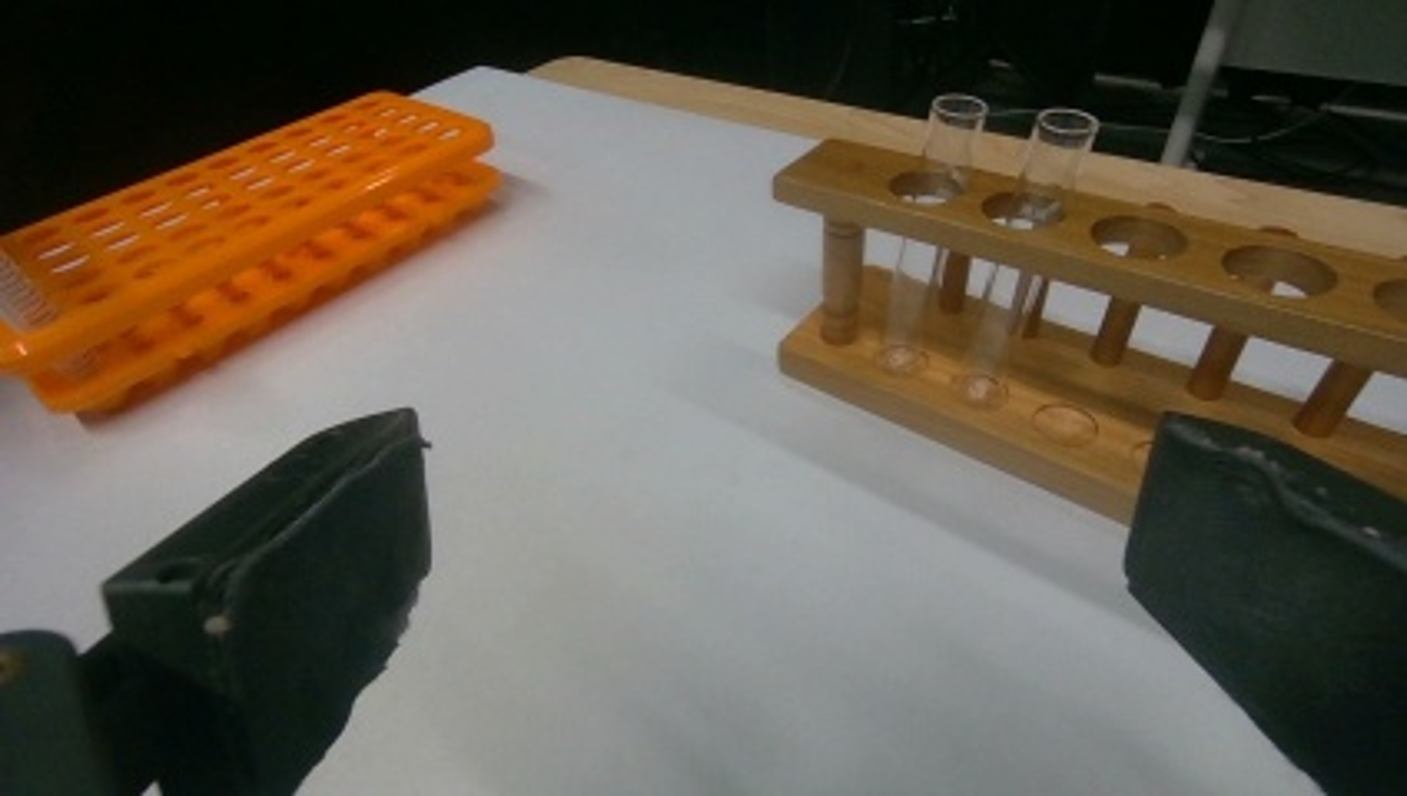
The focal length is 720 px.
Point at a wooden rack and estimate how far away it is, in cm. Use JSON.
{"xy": [1292, 290], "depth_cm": 17.5}
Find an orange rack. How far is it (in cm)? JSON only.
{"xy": [157, 273], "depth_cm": 31.9}
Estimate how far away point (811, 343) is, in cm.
27.9
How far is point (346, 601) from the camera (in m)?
0.069
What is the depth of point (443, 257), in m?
0.389
